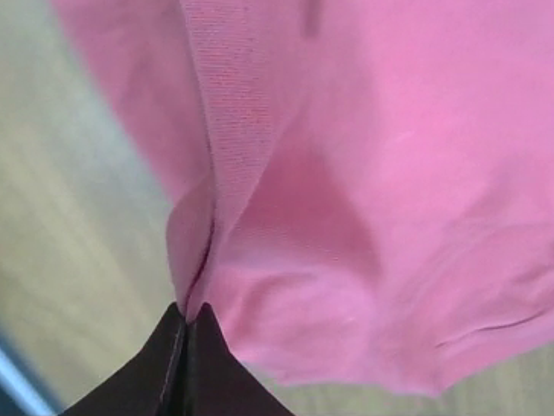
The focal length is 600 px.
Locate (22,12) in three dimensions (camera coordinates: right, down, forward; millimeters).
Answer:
(-89, -69, 204)

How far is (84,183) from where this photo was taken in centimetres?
24.1

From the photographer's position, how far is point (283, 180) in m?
0.241

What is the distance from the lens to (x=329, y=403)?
0.325 metres

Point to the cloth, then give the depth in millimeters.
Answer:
[408, 95], 232 millimeters

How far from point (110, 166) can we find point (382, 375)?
172 mm

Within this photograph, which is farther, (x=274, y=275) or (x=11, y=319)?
(x=11, y=319)

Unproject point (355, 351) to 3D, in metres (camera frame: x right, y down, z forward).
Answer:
(0.037, 0.069, 0.292)

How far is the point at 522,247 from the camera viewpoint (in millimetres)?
275

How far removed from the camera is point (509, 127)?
24.3 cm

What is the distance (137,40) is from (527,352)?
0.249m

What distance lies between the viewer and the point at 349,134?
0.780ft

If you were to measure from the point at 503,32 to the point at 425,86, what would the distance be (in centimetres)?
3.1

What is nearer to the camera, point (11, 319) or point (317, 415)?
point (11, 319)

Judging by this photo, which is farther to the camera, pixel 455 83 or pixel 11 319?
pixel 11 319

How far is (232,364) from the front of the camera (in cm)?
10.0

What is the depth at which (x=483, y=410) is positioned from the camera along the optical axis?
0.341m

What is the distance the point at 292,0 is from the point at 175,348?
139 millimetres
